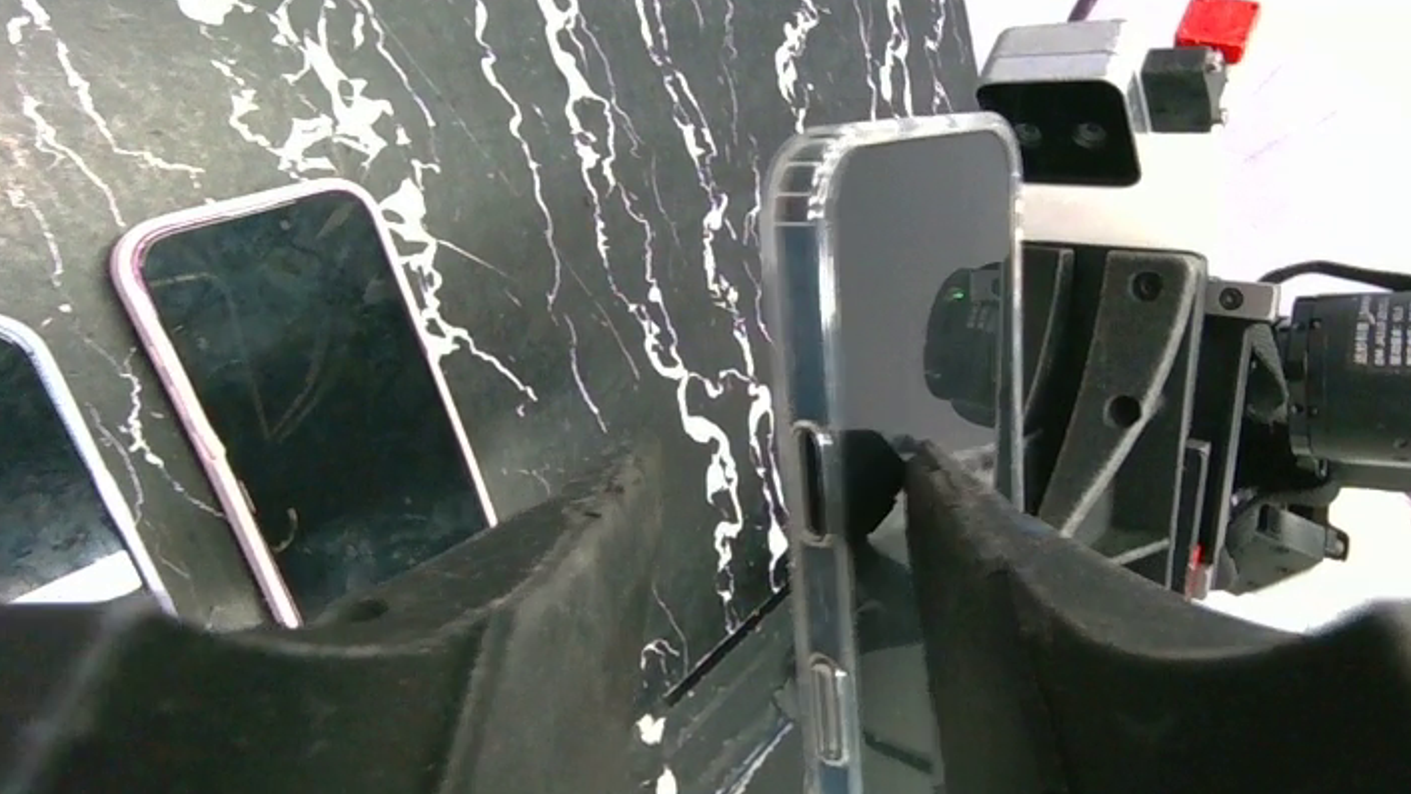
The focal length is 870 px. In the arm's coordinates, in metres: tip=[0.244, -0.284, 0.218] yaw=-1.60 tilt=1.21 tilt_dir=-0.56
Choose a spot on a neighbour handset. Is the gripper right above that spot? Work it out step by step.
Neighbour handset: pixel (52, 547)
Spot straight below the gripper: (780, 453)
Offset right in the image ≈ -0.055 m
Offset up in the image ≈ -0.028 m
Image right, in the arm's axes = (cos(yaw), sin(yaw)) = (cos(-1.60), sin(-1.60)) = (-0.029, -1.000)
Image up, in the arm's axes = (-sin(yaw), cos(yaw)) = (1.000, -0.029)
Move = offset right × image right + offset up × image up = -0.055 × (-0.029, -1.000) + (-0.028) × (1.000, -0.029) = (-0.026, 0.056) m
Target = tip + move = (0.244, -0.284) + (-0.026, 0.056) = (0.218, -0.228) m
Length of the move = √((-0.026)² + 0.056²) = 0.062 m
Lined up (within 0.02 m)? 0.062 ≥ 0.02, so no
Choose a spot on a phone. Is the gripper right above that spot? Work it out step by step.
Phone: pixel (258, 277)
Spot straight below the gripper: (780, 453)
Offset right in the image ≈ -0.010 m
Offset up in the image ≈ 0.047 m
Image right, in the arm's axes = (cos(yaw), sin(yaw)) = (cos(-1.60), sin(-1.60)) = (-0.029, -1.000)
Image up, in the arm's axes = (-sin(yaw), cos(yaw)) = (1.000, -0.029)
Move = offset right × image right + offset up × image up = -0.010 × (-0.029, -1.000) + 0.047 × (1.000, -0.029) = (0.047, 0.009) m
Target = tip + move = (0.244, -0.284) + (0.047, 0.009) = (0.291, -0.275) m
Length of the move = √(0.047² + 0.009²) = 0.048 m
Lined up (within 0.02 m)? 0.048 ≥ 0.02, so no
